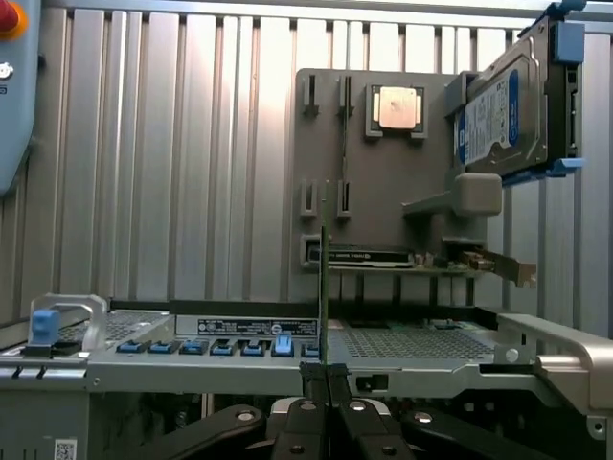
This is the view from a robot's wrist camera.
### What's the camera's distance to point column 582, row 306? A rough figure will do. Say it as you would aloud.
forty-one centimetres

### What's the camera's distance to point column 438, row 80? A rough figure will do. Say it as you would aloud.
forty centimetres

### What's the camera's distance to point column 539, row 277? A rough figure will do. Say it as you would aloud.
forty-one centimetres

### What's the camera's distance to point column 433, row 376? A rough figure will do. Say it as you would aloud.
twenty-three centimetres

### What's the camera's distance to point column 276, row 361? A rough figure will do. Say it as you would aloud.
twenty-four centimetres

### What's the camera's distance to point column 433, row 364? A rough figure will do. Say it as you would aloud.
twenty-four centimetres

### How far apart, point to point, are point column 433, row 376 and point column 582, row 306? A rough figure will do. Say it as you would aloud.
twenty-nine centimetres

